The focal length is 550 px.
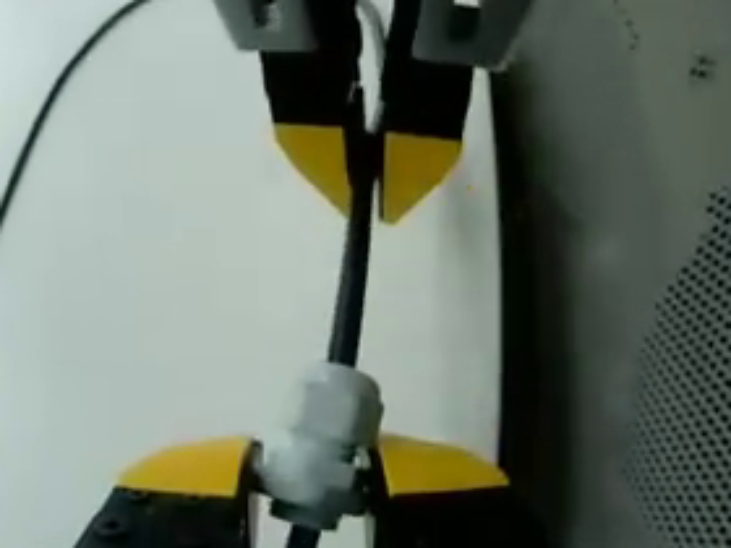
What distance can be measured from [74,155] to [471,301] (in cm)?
25.1

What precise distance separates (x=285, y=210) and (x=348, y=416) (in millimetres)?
160

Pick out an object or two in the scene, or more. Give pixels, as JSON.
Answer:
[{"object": "white cable gland", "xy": [322, 429]}, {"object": "black cable", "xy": [353, 264]}]

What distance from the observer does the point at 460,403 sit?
0.20m

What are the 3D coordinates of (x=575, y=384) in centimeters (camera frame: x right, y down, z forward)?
(7.8, 4.3, 19.3)

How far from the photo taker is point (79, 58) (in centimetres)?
33.9

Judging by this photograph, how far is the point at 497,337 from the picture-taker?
0.20 metres

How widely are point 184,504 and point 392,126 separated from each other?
0.316ft

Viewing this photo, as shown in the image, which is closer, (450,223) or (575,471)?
(575,471)

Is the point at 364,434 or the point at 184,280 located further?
the point at 184,280

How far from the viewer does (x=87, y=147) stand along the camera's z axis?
0.30 metres

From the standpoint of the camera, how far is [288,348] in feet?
0.74

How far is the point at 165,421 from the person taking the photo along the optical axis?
225mm

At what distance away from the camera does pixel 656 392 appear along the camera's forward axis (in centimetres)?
17.8

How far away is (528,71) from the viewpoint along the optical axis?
0.24m

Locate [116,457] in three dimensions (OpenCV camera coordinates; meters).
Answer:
(-0.110, 0.088, 0.224)

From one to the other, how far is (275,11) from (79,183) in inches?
9.02

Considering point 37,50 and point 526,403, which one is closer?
point 526,403
